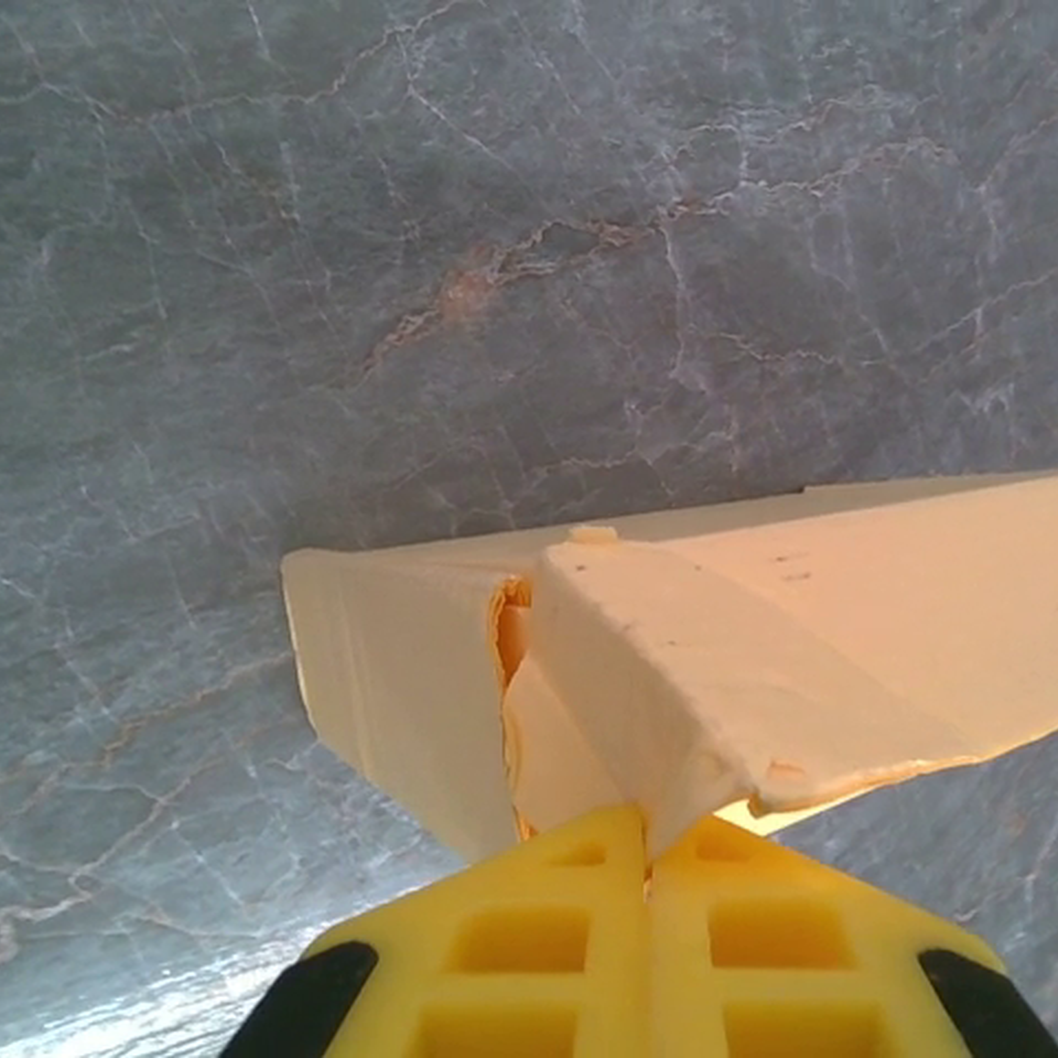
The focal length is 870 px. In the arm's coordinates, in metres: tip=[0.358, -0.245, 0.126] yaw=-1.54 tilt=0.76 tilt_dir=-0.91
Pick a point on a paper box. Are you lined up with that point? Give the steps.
Paper box: at (759, 662)
Going straight down, the gripper lands at: (514, 783)
Offset right in the picture ≈ 0.014 m
Offset up in the picture ≈ 0.019 m
Picture right, in the arm's axes = (cos(yaw), sin(yaw)) = (cos(-1.54), sin(-1.54)) = (0.031, -1.000)
Picture up, in the arm's axes = (-sin(yaw), cos(yaw)) = (1.000, 0.031)
Move = offset right × picture right + offset up × picture up = 0.014 × (0.031, -1.000) + 0.019 × (1.000, 0.031) = (0.019, -0.013) m
New position = tip + move = (0.358, -0.245) + (0.019, -0.013) = (0.377, -0.258) m
Length of the move = √(0.019² + (-0.013)²) = 0.023 m
Lined up (within 0.02 m)? 0.023 ≥ 0.02, so no
